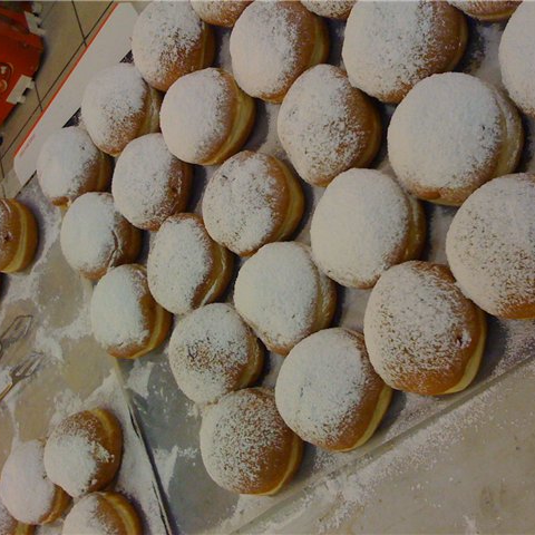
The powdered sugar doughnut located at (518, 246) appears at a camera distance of 62.0 centimetres.
